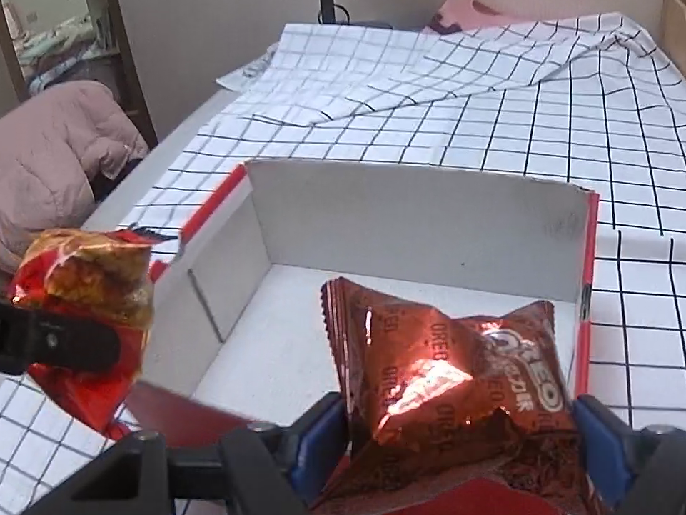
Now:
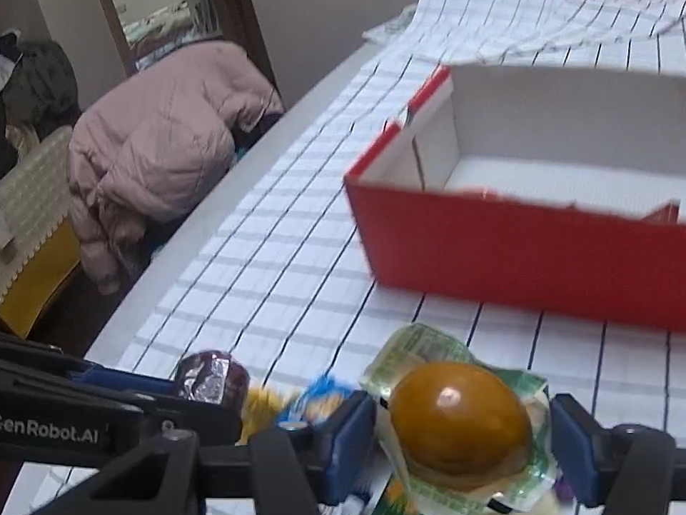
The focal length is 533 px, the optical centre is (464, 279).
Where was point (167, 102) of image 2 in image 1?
[29, 150]
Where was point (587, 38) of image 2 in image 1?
[455, 88]
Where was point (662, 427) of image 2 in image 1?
out of view
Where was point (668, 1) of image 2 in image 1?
[557, 40]
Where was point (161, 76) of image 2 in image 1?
[27, 118]
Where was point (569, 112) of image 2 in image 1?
[386, 221]
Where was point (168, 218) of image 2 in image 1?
hidden
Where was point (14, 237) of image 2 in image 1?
out of view
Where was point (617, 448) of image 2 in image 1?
on the gripper
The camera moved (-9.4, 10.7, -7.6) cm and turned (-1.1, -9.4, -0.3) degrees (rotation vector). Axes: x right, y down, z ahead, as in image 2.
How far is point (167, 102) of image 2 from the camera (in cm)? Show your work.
In image 1: (29, 150)
Lens distortion: too large to triangulate
Depth by eye ≈ 101.2 cm
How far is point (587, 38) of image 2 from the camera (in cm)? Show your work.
In image 1: (455, 88)
Lens distortion: too large to triangulate
Depth by eye ≈ 79.5 cm
